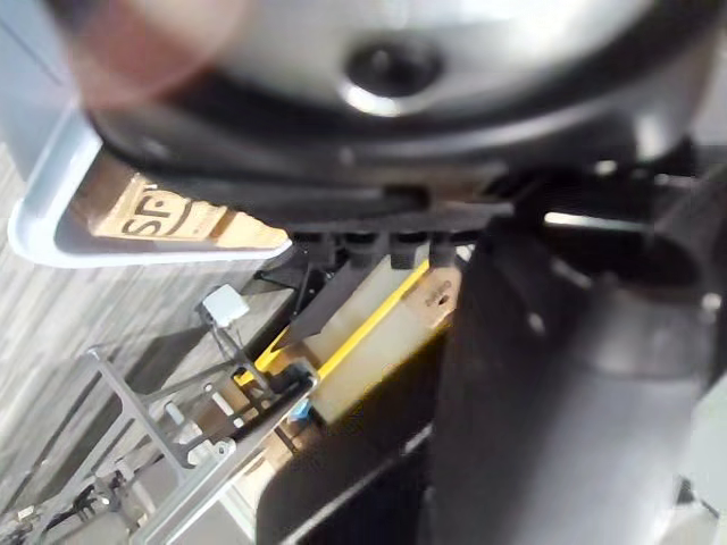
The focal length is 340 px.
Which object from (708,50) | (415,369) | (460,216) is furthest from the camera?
(415,369)

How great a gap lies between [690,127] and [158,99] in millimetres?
70

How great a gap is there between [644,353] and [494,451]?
0.084 feet

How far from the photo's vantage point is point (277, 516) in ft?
0.309

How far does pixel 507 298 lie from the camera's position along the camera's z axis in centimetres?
5.2

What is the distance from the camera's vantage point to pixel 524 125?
4.4 centimetres

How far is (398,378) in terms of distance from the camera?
9.7 centimetres

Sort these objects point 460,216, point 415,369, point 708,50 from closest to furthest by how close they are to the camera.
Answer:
point 708,50, point 460,216, point 415,369

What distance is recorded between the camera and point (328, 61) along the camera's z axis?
0.043 meters

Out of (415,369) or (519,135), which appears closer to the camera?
(519,135)

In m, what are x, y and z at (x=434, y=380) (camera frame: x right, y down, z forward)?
(0.013, 0.022, 0.081)

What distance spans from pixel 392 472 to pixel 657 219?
0.246ft

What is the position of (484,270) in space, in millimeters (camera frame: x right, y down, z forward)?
(17, -3, 56)

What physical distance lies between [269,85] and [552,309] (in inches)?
1.89

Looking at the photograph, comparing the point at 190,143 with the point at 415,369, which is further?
the point at 415,369

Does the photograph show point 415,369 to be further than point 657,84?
Yes

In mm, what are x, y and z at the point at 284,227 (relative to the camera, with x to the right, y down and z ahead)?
(-22, -15, 80)

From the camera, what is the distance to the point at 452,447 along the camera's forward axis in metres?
0.064

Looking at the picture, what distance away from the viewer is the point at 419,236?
0.292 ft

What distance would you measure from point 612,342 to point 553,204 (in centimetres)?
2.1

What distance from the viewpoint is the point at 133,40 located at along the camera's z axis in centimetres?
4.2

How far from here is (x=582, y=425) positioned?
1.77 inches

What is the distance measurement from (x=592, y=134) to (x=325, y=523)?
100mm
